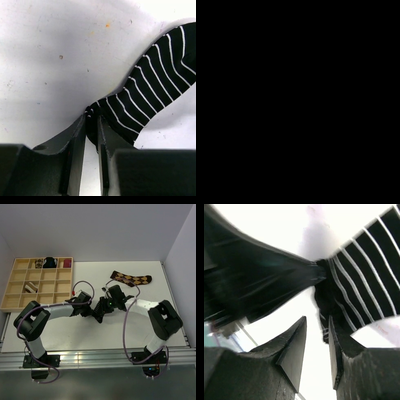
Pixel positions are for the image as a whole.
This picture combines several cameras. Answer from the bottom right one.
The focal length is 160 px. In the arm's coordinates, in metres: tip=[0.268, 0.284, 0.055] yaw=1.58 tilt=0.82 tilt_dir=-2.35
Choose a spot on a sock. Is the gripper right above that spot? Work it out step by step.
Sock: at (385, 274)
Spot straight below the gripper: (339, 309)
Error right in the image ≈ 0.044 m
Error up in the image ≈ 0.043 m
Image right, in the arm's axes = (cos(yaw), sin(yaw)) = (cos(1.58), sin(1.58)) = (-0.009, 1.000)
Image up, in the arm's axes = (-sin(yaw), cos(yaw)) = (-1.000, -0.009)
Move = error right × image right + error up × image up = 0.044 × (-0.009, 1.000) + 0.043 × (-1.000, -0.009) = (-0.043, 0.044) m
Goal = tip + move = (0.268, 0.284) + (-0.043, 0.044) = (0.225, 0.328) m
Distance to move = √((-0.043)² + 0.044²) = 0.062 m
Lined up (within 0.02 m)? 0.062 ≥ 0.02, so no
